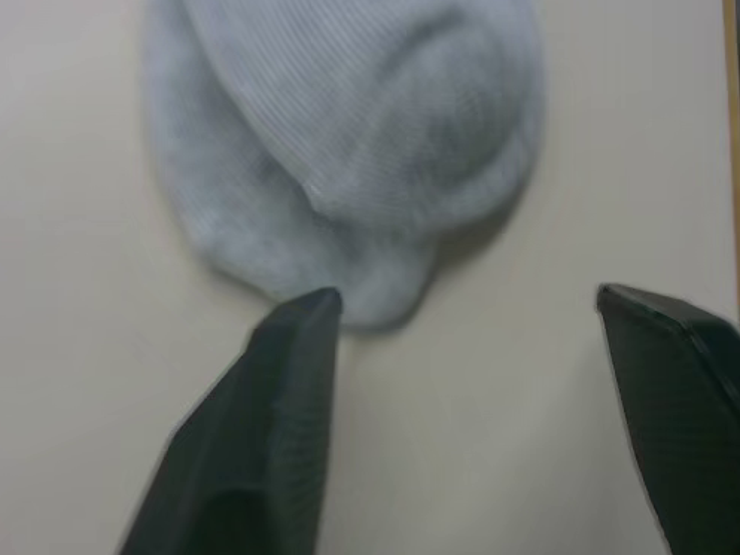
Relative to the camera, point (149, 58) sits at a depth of 5 in.
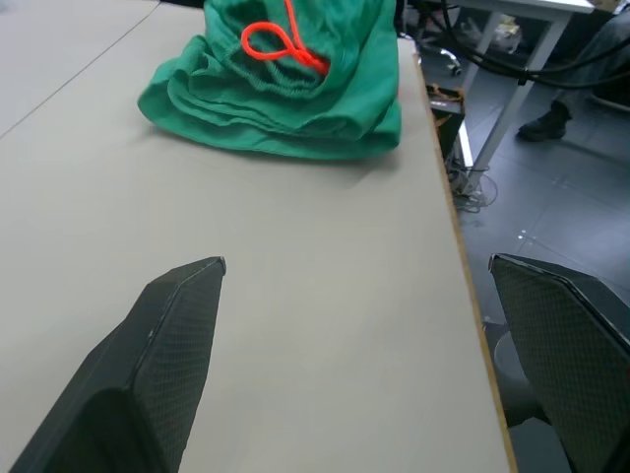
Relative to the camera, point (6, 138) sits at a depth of 13 in.
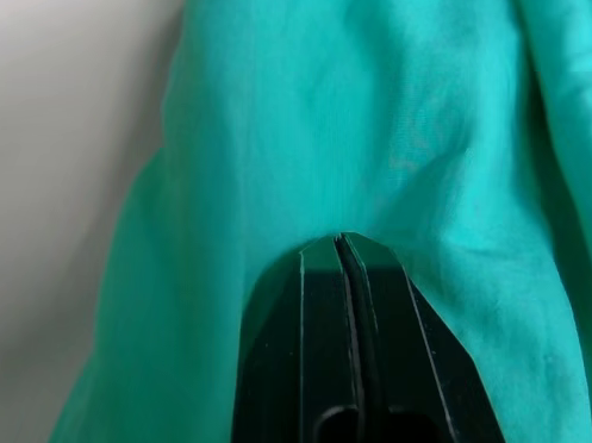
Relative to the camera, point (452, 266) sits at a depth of 3 in.
